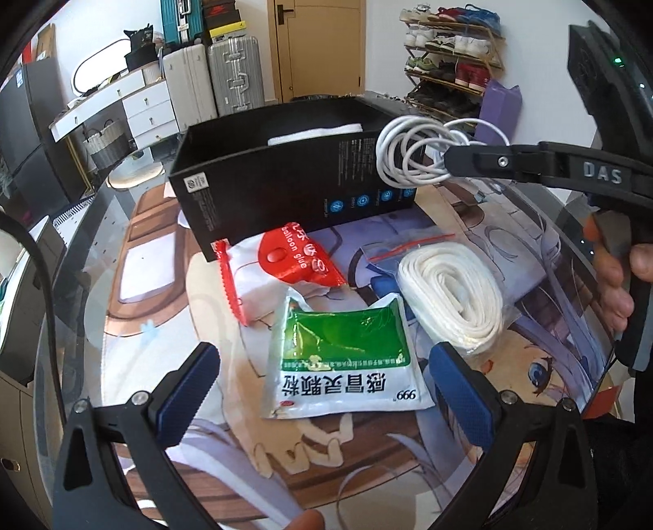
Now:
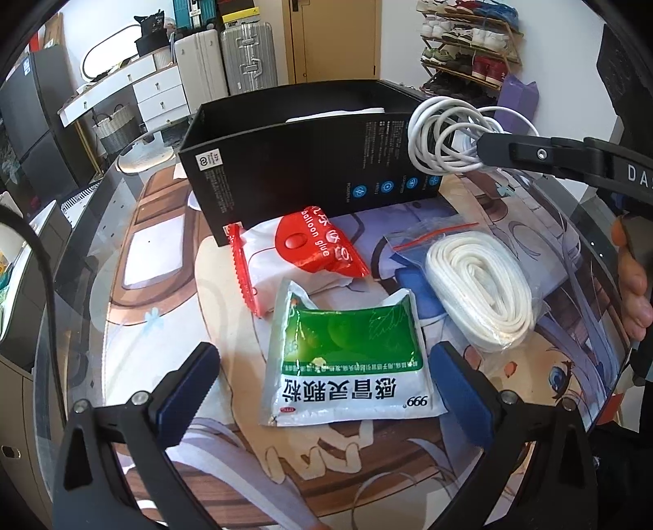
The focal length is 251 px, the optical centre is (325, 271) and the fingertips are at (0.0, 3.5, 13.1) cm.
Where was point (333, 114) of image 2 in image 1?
[310, 135]
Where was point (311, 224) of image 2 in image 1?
[290, 239]
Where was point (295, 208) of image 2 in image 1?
[276, 225]
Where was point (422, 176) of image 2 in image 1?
[396, 189]
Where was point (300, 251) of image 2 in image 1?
[280, 264]
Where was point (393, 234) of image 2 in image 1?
[369, 245]
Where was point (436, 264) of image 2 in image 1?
[407, 274]
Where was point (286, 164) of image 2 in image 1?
[267, 185]
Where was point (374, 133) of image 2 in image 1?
[347, 151]
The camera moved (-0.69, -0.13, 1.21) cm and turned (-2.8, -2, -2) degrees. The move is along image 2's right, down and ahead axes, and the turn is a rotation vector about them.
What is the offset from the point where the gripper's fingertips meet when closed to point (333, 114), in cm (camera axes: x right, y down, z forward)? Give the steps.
Match in image 1: (310, 135)
Lens distortion: too large to triangulate
Estimated depth ≈ 18.9 cm
Right of the camera ≈ 0.7 cm
Down from the camera ≈ -13.7 cm
Offset = (right, down, depth) − fingertips = (0.7, -13.7, 18.9) − (0.0, 3.5, 13.1) = (0.7, -17.2, 5.8) cm
Would the fingertips close on that exact spot? no
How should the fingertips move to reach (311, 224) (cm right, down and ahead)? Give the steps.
Match in image 1: (290, 239)
Lens distortion: small
Without the rotation = (290, 239) rotated by (2.8, 2, 2) degrees = (300, 226)
Disparity in x = 300 − 311 = -11 px
Pixels from centre = 300 − 325 = -25 px
Depth = (focal length × move right − pixels from centre × move ahead) ÷ disparity = (251 × (-0.69) − (-25) × 1.21) ÷ (-11) = (-173.19 − (-30.25)) ÷ (-11) = -142.94 ÷ (-11) = 13.0 cm
Right of the camera = (x − centre x) × depth ÷ focal length = (311 − 325) × 13.0 ÷ 251 = -0.7 cm
Down from the camera = (y − centre y) × depth ÷ focal length = (224 − 271) × 13.0 ÷ 251 = -2.4 cm
Offset = (right, down, depth) − fingertips = (-0.7, -2.4, 13.0) − (0.0, 3.5, 13.1) = (-0.7, -5.9, -0.1) cm
Would the fingertips close on that exact spot? no
